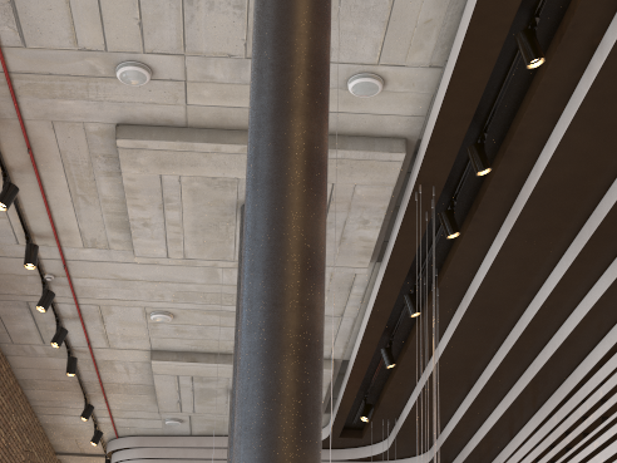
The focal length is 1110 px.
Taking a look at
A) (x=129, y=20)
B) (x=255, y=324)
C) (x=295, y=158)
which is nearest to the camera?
(x=255, y=324)

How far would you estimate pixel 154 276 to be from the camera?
38.7 ft

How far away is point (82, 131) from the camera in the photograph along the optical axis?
9.18 m

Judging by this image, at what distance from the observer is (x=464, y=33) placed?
25.1 feet

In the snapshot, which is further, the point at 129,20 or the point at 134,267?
the point at 134,267

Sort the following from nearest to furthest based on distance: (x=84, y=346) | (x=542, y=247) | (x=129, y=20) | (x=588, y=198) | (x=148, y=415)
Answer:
(x=129, y=20), (x=588, y=198), (x=542, y=247), (x=84, y=346), (x=148, y=415)

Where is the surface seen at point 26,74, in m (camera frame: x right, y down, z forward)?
(-2.12, -1.17, 8.47)

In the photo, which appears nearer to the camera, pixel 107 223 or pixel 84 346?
pixel 107 223

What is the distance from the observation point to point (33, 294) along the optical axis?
1228 cm

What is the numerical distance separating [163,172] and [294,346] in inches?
200

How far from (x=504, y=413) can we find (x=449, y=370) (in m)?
0.95

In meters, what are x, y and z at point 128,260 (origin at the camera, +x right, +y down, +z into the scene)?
(-1.86, 0.29, 11.42)

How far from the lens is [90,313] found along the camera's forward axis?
1276 cm

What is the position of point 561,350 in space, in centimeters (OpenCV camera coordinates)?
(258, 123, 1145)

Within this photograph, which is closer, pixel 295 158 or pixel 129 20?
pixel 295 158

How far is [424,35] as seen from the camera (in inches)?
316

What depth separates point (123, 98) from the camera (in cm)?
874

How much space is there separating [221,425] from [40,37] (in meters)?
9.88

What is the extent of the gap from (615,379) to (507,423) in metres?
3.29

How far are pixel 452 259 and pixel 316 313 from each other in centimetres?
618

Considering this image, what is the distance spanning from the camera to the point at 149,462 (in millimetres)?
17326

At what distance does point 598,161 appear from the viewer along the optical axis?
8.76 metres

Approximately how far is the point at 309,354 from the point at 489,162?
5.10 meters
